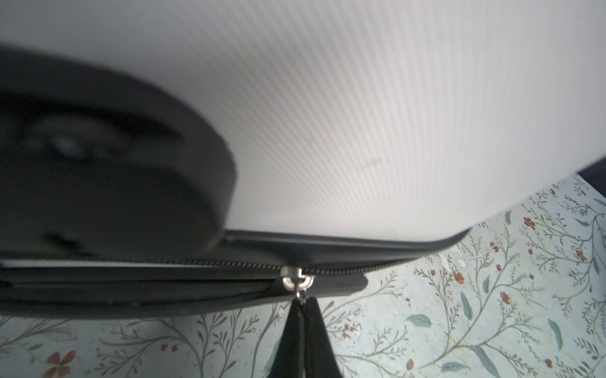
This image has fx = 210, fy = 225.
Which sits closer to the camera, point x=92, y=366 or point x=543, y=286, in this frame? point x=92, y=366
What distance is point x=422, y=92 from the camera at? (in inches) 1.7 in
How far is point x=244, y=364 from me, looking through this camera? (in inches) 5.8 in
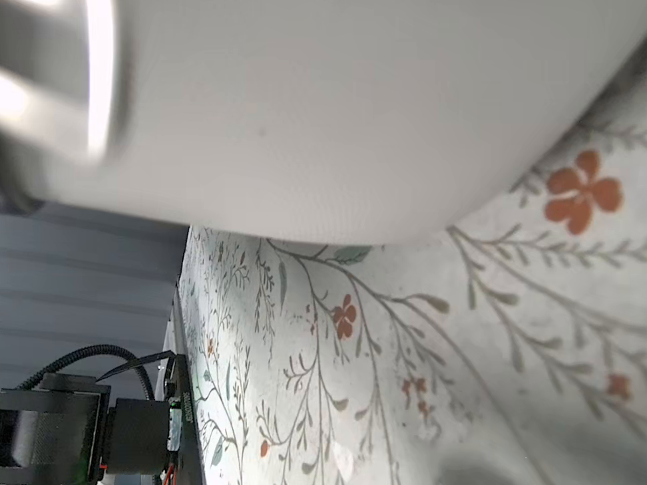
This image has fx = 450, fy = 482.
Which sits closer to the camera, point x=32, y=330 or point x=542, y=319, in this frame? point x=542, y=319
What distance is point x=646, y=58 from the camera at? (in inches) 3.1 in
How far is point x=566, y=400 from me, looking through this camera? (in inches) 3.1 in
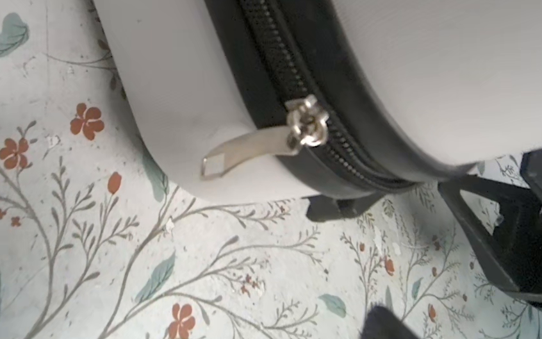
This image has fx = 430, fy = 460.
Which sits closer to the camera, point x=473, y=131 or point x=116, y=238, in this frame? point x=473, y=131
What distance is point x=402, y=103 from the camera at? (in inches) 4.6 in
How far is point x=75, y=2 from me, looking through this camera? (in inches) 7.5 in
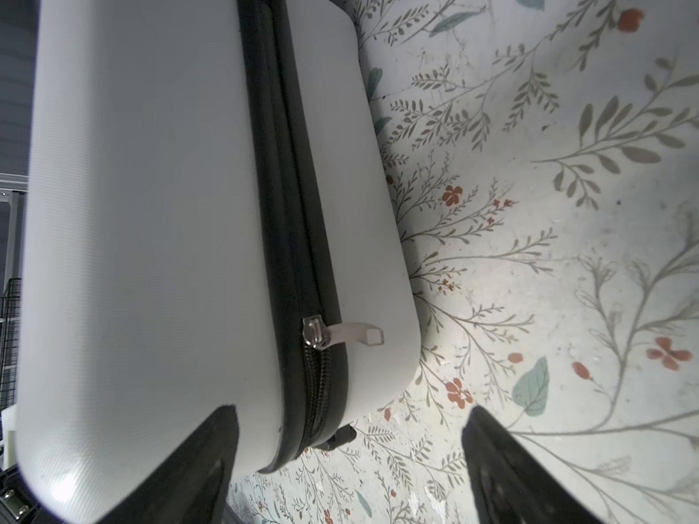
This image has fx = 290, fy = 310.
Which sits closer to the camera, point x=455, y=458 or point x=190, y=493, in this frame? point x=190, y=493
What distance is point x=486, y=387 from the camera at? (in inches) 7.3 in
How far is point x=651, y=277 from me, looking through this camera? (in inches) 4.9 in
